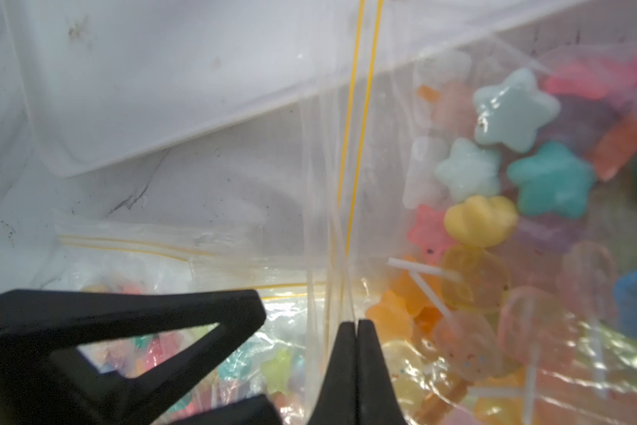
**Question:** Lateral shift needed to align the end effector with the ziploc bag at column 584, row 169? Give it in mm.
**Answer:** right by 67

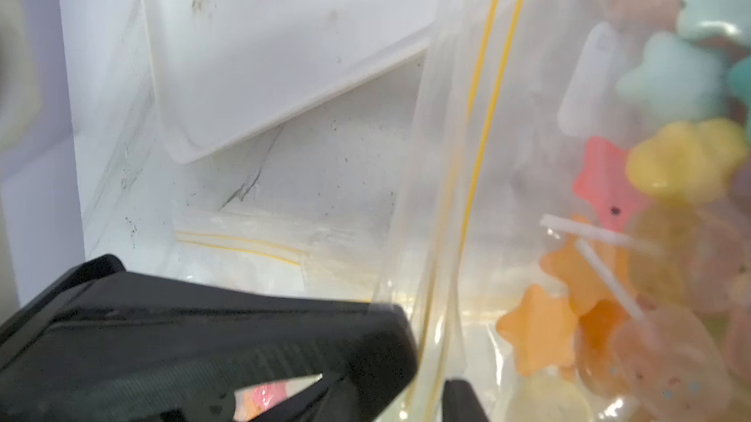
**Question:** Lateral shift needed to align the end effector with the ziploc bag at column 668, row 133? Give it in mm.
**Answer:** right by 61

